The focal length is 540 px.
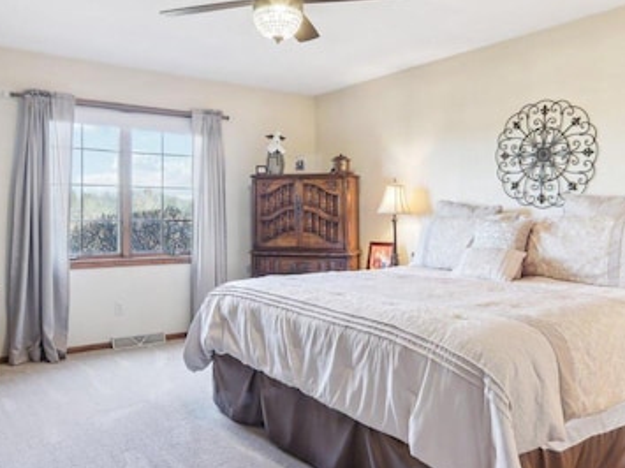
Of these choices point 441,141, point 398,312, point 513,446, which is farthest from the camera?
point 441,141

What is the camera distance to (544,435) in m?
1.91

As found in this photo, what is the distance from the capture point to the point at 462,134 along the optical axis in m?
4.51

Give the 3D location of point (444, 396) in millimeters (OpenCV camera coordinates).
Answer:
(470, 573, 1940)

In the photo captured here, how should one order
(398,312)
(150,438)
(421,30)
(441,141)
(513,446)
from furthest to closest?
(441,141) > (421,30) > (150,438) > (398,312) > (513,446)

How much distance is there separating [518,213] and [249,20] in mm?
2385

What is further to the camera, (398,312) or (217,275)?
(217,275)

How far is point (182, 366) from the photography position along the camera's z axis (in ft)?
14.5

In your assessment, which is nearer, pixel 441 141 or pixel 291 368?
pixel 291 368

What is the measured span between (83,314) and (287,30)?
3.44 meters

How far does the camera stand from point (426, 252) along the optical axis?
4107mm

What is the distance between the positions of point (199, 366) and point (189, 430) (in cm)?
44

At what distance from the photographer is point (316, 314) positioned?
103 inches

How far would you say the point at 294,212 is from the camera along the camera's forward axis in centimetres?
538

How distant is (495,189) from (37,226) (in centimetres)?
375

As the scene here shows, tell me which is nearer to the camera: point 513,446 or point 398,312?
point 513,446

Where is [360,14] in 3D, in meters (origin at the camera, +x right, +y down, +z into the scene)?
(0.33, -1.50, 3.60)

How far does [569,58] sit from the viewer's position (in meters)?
3.72

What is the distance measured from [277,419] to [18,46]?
368cm

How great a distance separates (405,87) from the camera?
5.04m

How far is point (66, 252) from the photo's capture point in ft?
15.4

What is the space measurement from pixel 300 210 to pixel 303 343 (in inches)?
112

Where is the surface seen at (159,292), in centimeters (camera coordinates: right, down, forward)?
(-147, 56, 528)
